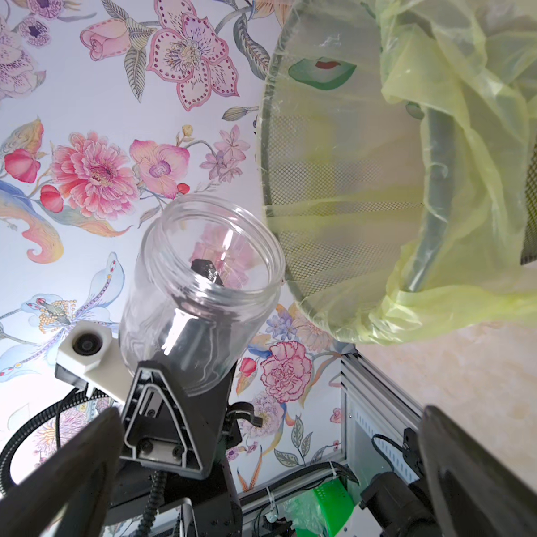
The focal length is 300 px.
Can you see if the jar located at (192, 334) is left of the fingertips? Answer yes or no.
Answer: yes
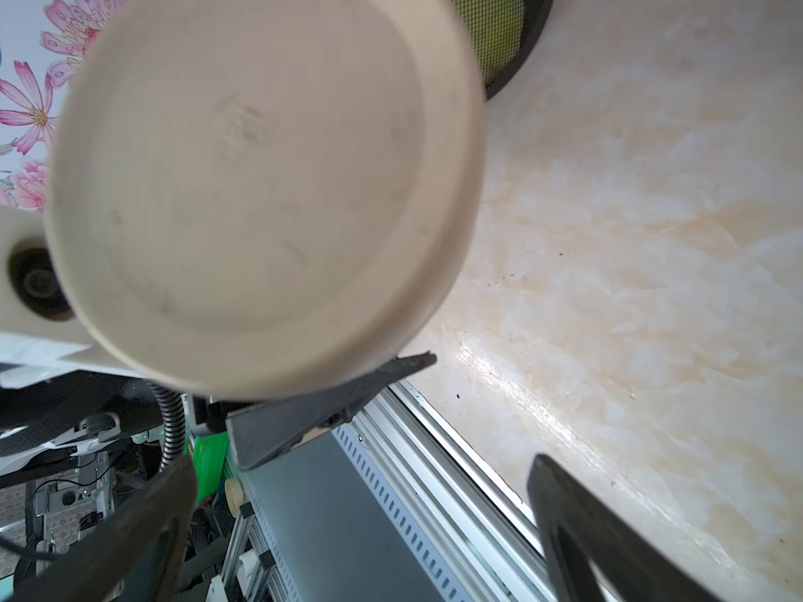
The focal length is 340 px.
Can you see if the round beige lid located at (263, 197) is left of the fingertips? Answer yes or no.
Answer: yes
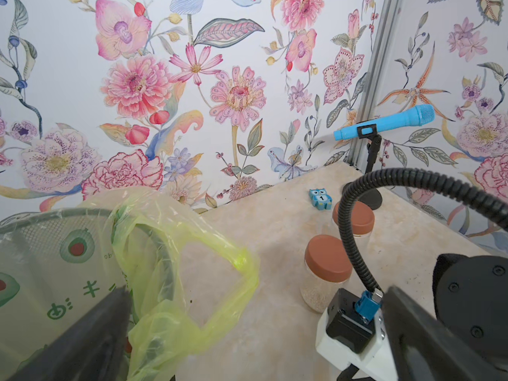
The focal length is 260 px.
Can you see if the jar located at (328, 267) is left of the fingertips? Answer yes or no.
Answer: no
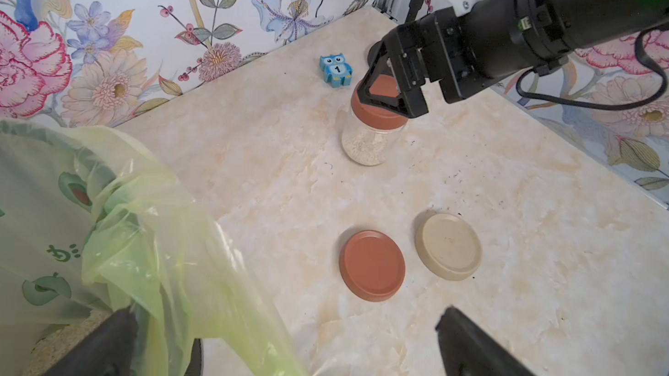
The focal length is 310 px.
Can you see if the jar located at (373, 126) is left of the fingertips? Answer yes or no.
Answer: no
